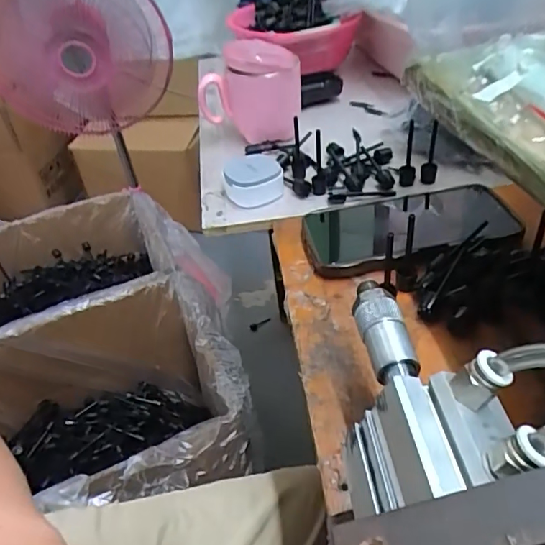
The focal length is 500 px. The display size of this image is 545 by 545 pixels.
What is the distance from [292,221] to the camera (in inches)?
17.87

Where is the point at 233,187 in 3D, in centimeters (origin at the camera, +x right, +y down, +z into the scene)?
(-3.7, -8.0, 47.4)

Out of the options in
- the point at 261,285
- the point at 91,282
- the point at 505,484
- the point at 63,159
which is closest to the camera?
the point at 505,484

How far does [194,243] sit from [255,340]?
1.087 feet

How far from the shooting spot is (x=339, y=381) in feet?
1.041

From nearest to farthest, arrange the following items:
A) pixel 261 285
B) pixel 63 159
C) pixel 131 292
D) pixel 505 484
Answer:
pixel 505 484, pixel 131 292, pixel 261 285, pixel 63 159

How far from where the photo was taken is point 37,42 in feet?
3.080

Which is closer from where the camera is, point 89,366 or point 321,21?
point 321,21

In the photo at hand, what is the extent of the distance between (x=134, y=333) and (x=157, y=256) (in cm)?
13.8

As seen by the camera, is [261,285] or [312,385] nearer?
[312,385]

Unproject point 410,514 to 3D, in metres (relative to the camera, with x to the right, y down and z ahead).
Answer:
(0.043, 0.075, 0.157)

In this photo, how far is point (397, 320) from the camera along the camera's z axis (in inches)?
10.00

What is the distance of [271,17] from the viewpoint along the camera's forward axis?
628mm

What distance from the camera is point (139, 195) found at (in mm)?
1045

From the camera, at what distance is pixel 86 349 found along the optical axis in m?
0.814

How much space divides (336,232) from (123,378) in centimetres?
56.3

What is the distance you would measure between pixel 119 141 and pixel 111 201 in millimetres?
162

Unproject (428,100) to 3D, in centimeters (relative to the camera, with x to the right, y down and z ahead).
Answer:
(10.1, -11.1, 32.6)

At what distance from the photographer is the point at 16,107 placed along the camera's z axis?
100.0 cm

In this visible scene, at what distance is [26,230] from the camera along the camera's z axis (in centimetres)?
102.5

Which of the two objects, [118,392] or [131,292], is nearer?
[131,292]

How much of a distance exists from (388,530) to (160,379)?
2.589 ft
